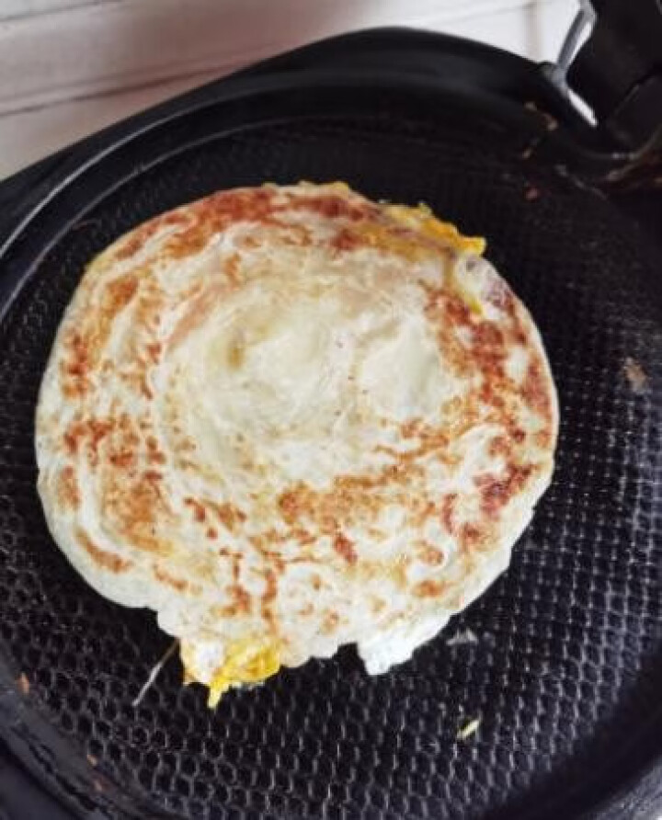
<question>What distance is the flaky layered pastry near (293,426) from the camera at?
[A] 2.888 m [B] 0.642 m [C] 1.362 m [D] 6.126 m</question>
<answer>B</answer>
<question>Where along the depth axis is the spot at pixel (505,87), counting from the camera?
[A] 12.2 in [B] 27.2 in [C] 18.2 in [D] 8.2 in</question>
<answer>B</answer>
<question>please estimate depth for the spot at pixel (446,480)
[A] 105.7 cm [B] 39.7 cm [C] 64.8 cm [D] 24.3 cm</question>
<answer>C</answer>
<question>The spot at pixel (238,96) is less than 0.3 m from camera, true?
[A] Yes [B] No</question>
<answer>B</answer>
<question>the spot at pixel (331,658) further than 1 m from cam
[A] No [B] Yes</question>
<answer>A</answer>
